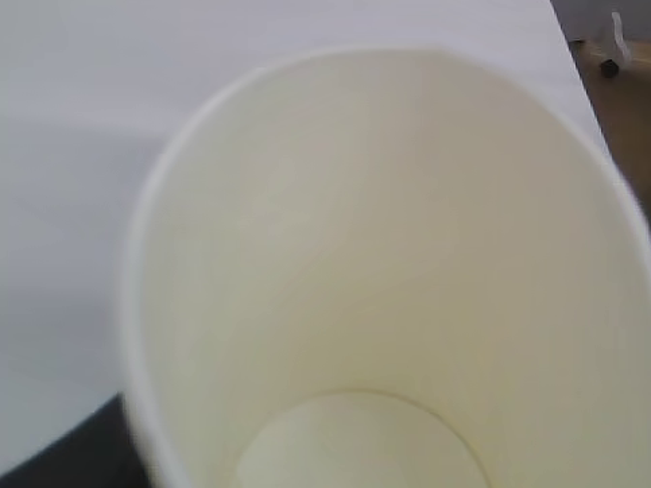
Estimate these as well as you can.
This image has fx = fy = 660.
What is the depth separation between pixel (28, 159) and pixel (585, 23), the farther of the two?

152.5 cm, approximately.

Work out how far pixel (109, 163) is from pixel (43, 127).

That's roughly 4.0 cm.

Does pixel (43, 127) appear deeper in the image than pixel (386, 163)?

yes

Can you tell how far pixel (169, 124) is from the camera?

Pixel (169, 124) sits about 31.7 cm away.

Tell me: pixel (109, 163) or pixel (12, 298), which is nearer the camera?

pixel (12, 298)

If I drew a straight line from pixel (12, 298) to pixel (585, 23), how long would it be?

Estimated: 189.7 cm.

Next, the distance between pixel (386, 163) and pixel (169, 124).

It comes to 21.5 cm.

